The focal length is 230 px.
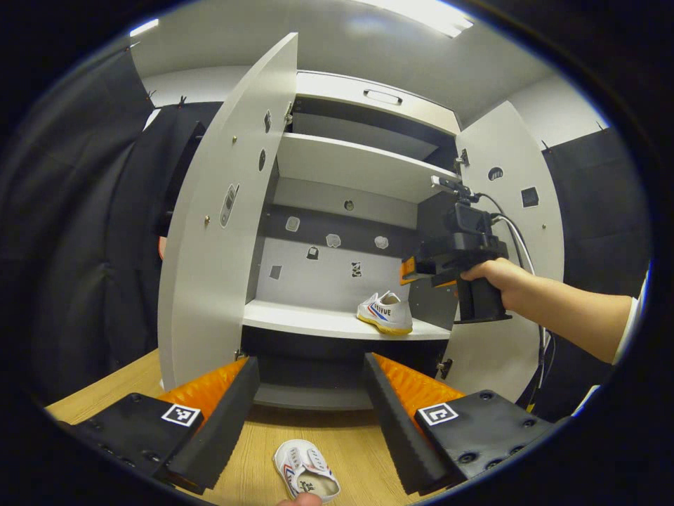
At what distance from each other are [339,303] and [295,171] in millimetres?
495

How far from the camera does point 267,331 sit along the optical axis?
60.5 centimetres

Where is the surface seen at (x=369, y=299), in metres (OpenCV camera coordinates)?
(0.084, 0.132, 0.549)

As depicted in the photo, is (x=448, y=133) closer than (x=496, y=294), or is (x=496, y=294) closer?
(x=496, y=294)

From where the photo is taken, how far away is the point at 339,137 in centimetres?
66.3

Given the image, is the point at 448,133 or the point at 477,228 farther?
the point at 448,133

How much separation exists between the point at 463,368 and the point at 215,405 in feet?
1.560

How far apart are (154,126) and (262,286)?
1.036 meters

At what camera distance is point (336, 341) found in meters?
0.643

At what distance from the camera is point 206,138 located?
0.470 ft

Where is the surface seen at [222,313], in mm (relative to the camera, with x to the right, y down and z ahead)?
(-145, 88, 252)

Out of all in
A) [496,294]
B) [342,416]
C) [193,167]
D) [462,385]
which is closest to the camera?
[193,167]

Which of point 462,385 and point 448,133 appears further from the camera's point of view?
point 448,133

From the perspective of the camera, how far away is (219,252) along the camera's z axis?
21.6 centimetres

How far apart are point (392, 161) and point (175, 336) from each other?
0.577 meters

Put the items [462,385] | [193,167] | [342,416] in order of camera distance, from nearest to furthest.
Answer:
1. [193,167]
2. [462,385]
3. [342,416]

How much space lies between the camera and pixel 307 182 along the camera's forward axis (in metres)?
0.699

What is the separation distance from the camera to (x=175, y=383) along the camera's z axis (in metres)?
0.118

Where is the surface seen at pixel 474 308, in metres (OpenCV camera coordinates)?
(0.164, 0.072, 0.221)

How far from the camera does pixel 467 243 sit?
0.215 m

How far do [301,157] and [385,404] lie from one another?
2.012 ft

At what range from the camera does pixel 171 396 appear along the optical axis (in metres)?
0.065

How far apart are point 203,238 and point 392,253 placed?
2.152 ft
